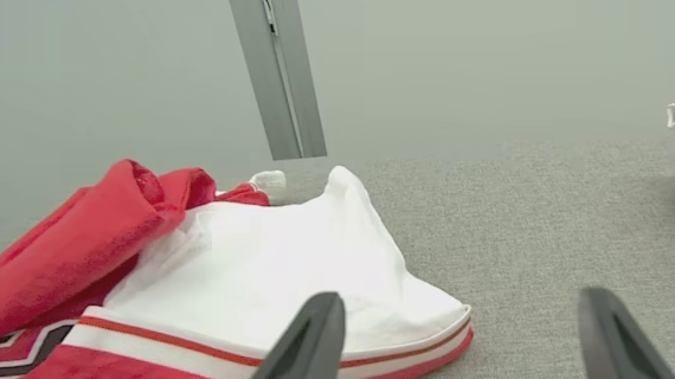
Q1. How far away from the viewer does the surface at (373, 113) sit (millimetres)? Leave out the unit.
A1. 791

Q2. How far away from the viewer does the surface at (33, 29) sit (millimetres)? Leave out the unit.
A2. 798

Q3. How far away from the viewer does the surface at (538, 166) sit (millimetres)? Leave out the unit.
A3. 412

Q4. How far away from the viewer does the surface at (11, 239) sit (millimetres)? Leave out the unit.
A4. 424

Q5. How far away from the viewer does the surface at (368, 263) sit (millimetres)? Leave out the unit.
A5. 258

